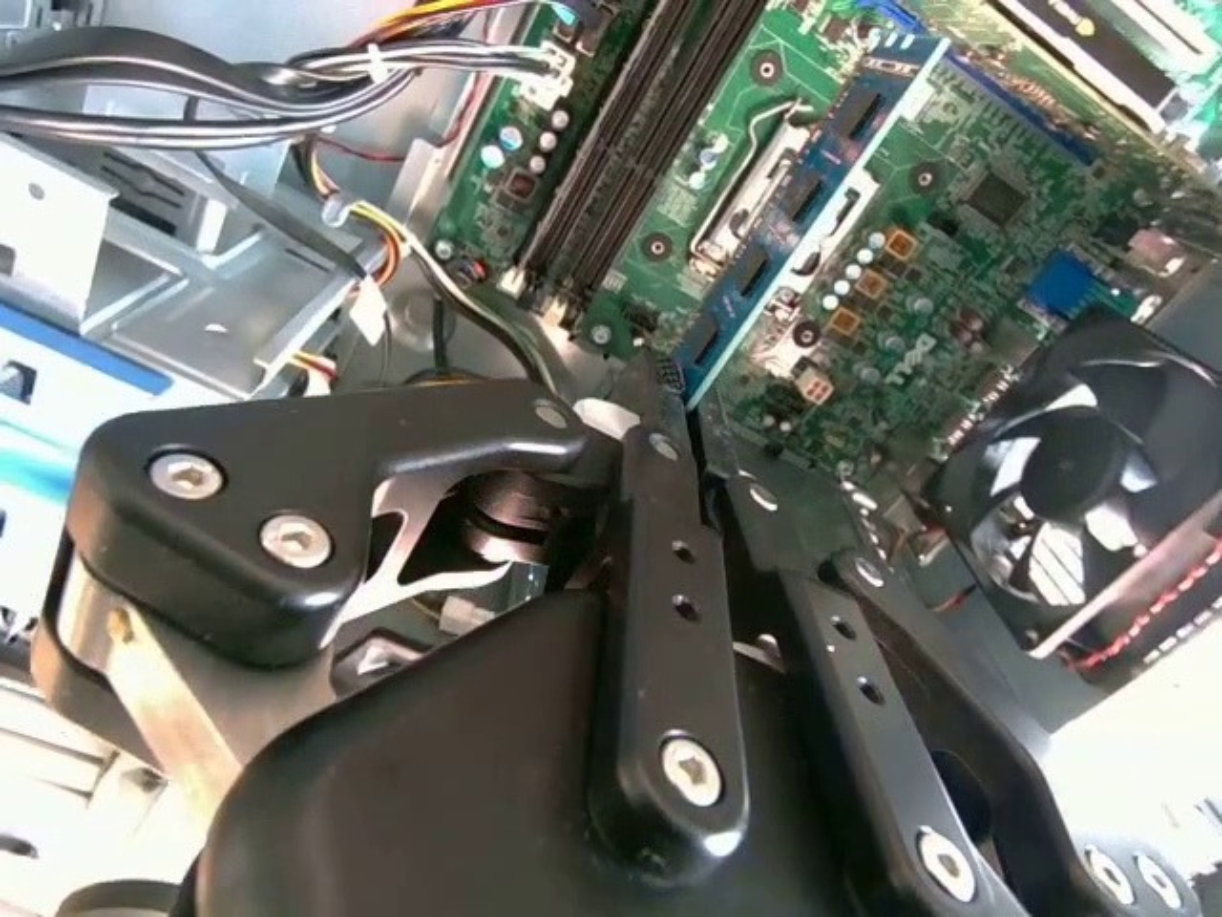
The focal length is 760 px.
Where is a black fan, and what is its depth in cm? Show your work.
Location: (1091, 478)
Edges: (968, 562), (1198, 365)
Size in pixels = sqrt((1198 - 968)^2 + (562 - 365)^2) = 303 px
Real size ≈ 9.3 cm
Distance = focal length * real size / size in pixels = 760 * 9.3 / 303 = 23.3 cm
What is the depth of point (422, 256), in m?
0.294
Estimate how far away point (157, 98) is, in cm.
20.6
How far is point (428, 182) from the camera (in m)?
0.297
